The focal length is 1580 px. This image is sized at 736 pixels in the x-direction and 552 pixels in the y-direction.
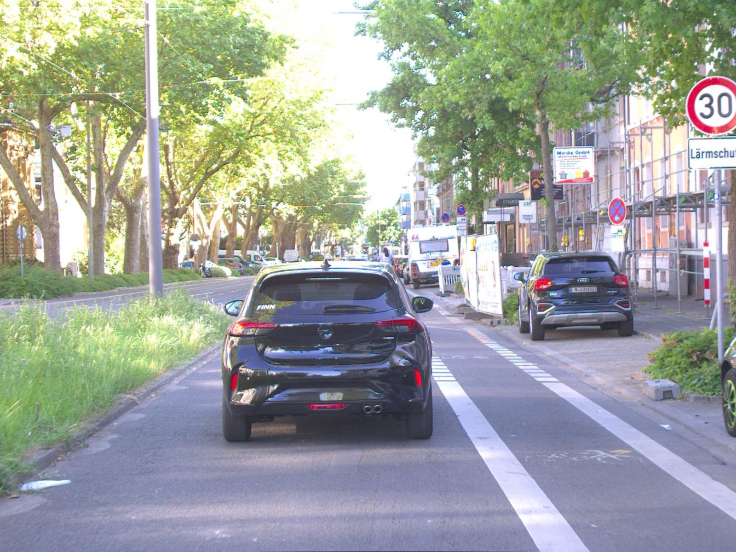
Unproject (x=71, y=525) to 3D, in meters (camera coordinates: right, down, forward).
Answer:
(-1.66, 1.39, 8.86)

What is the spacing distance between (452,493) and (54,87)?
60924mm

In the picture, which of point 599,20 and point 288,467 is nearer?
point 288,467

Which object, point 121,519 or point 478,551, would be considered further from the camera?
point 121,519

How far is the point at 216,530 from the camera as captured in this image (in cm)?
867

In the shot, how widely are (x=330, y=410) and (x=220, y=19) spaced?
173ft

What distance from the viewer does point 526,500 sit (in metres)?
9.78

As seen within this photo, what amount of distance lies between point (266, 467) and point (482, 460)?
1.60 metres

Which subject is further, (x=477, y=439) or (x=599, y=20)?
(x=599, y=20)

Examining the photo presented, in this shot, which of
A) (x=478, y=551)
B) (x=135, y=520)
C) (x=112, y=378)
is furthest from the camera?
(x=112, y=378)

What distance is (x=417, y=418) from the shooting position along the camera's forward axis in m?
11.9

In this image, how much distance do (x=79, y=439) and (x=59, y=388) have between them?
1244 millimetres

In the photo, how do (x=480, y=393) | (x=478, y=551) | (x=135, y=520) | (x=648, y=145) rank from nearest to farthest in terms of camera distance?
1. (x=478, y=551)
2. (x=135, y=520)
3. (x=480, y=393)
4. (x=648, y=145)

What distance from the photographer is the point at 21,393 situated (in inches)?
492

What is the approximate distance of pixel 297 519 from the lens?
9.02 m

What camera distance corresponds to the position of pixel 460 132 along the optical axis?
54433 mm

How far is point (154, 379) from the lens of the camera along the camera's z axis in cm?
1689

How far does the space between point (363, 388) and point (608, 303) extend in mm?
15551

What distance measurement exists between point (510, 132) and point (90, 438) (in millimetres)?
40275

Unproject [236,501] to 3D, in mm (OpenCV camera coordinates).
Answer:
(-806, 1377, 9695)

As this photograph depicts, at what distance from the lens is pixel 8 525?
29.1 feet

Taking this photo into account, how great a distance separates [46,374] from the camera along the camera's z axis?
13792 millimetres

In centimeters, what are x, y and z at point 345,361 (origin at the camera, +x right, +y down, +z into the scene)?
(-17, 64, 1195)
